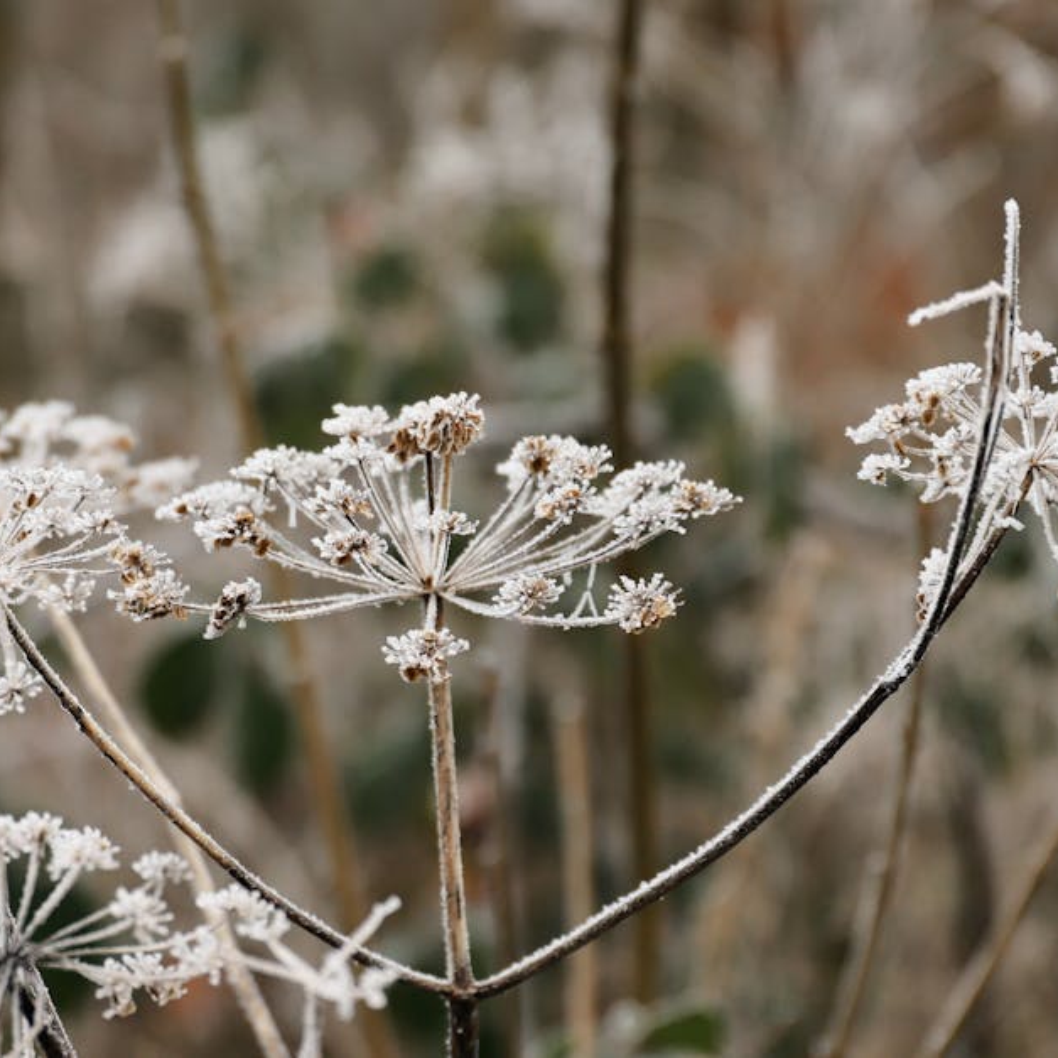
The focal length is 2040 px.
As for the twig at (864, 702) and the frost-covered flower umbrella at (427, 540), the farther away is the frost-covered flower umbrella.
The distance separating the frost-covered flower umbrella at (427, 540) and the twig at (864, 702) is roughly 69 mm.
